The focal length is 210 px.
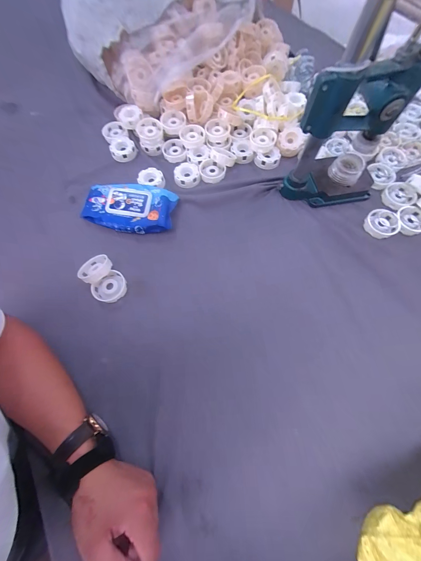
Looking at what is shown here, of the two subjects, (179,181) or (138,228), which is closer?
(138,228)

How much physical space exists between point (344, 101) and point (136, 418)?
60.2 centimetres

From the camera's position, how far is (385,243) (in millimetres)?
448

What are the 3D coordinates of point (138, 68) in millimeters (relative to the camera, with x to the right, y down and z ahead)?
(-178, -524, 517)

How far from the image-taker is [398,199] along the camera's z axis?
0.48 meters

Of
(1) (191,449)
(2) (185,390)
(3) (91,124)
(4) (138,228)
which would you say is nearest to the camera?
(1) (191,449)

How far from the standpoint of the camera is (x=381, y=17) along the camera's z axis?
0.790ft

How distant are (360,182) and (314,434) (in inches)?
19.91

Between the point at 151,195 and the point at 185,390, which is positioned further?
the point at 151,195

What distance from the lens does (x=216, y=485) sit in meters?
0.31

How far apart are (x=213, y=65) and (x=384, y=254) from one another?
2.091ft

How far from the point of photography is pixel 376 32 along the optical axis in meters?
0.26

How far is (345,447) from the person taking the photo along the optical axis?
299 millimetres

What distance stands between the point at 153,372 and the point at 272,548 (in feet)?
0.96

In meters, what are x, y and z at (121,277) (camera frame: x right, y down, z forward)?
(-0.182, -0.005, 0.428)

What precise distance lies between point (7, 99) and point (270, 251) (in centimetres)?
78.7

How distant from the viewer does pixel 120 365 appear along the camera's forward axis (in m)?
0.38

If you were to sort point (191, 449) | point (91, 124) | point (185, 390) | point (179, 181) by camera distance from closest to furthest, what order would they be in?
1. point (191, 449)
2. point (185, 390)
3. point (179, 181)
4. point (91, 124)

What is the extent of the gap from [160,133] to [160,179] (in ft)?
0.43

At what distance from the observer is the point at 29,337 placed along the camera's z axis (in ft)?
1.14

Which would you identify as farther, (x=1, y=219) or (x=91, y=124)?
(x=91, y=124)

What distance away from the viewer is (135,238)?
1.544 feet

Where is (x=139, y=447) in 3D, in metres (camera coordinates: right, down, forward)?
(-0.112, 0.265, 0.333)
